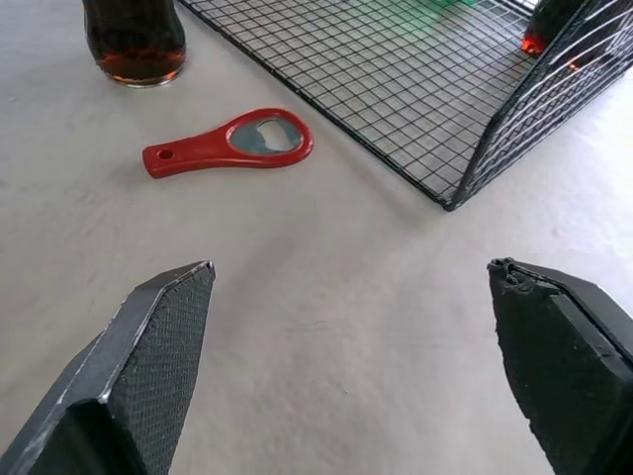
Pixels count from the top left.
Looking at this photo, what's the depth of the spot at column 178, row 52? 9.1 inches.
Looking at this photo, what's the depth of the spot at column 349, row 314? 6.3 inches.
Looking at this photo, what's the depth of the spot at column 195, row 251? 6.6 inches.
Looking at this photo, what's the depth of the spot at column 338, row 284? 6.5 inches.
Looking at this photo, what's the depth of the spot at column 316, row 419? 5.3 inches.
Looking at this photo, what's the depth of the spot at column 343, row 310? 6.3 inches.
